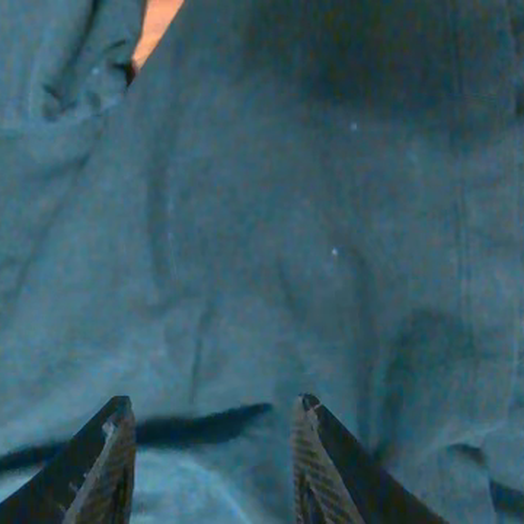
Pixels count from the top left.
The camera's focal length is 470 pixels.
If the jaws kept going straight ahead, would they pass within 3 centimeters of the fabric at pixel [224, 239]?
Yes
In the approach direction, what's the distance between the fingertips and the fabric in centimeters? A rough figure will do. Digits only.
14
